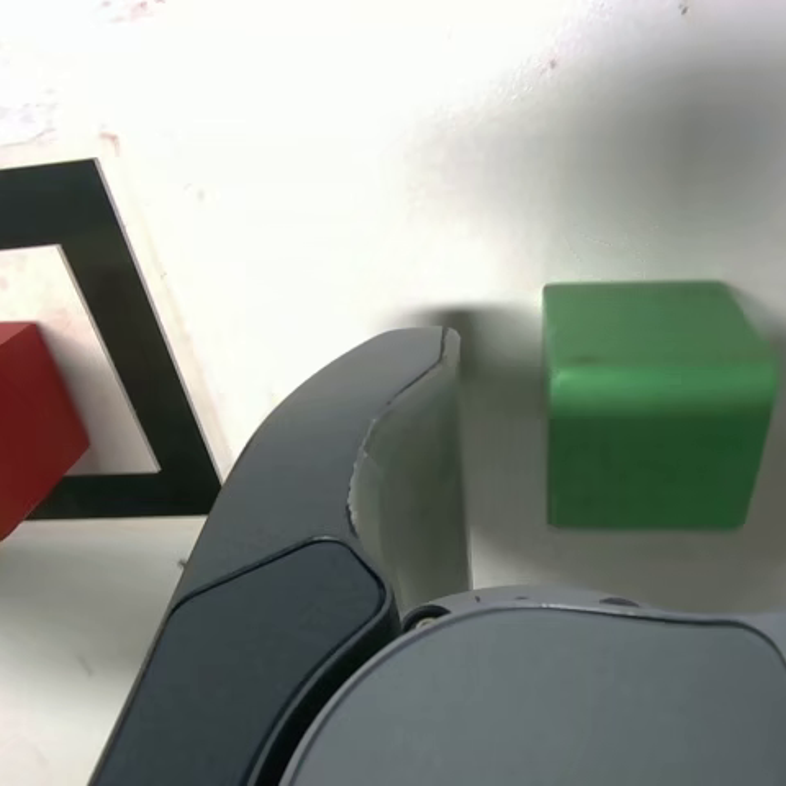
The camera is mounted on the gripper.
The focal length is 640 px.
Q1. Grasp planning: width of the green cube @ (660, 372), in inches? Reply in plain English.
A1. The green cube @ (660, 372) measures 1.5 inches across.

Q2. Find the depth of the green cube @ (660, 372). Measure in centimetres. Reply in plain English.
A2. Measured from the camera, the green cube @ (660, 372) is 11.3 centimetres away.

